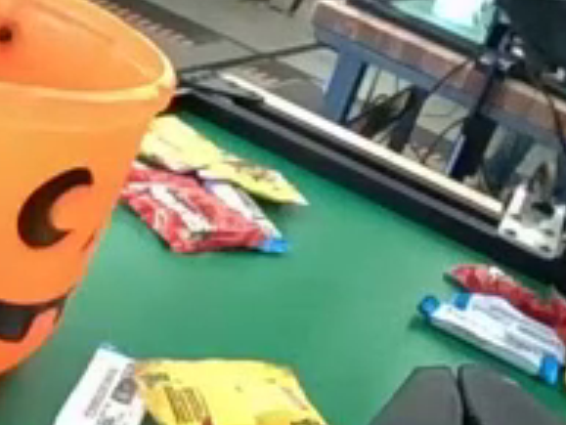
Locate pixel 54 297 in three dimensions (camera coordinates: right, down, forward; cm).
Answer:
(-8.3, 3.2, 36.0)

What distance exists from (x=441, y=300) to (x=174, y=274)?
0.195 metres

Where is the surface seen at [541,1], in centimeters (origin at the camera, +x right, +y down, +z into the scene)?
(15.5, -12.6, 56.2)

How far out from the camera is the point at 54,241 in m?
0.336

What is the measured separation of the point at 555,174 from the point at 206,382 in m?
0.569

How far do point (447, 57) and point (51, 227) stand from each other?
1.581 meters

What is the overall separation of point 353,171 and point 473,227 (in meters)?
0.111

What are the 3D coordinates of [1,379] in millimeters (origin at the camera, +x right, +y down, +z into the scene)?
(-110, 66, 384)

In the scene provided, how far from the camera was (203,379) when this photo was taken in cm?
39.9

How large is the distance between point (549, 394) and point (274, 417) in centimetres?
22.4

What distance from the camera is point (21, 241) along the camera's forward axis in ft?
1.065

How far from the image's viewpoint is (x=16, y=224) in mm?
318

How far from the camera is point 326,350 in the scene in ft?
1.669

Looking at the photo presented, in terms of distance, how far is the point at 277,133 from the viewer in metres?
0.822

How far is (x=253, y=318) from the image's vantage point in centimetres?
51.4

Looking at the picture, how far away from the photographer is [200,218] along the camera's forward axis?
1.942ft

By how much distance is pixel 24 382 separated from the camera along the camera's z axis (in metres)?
0.387
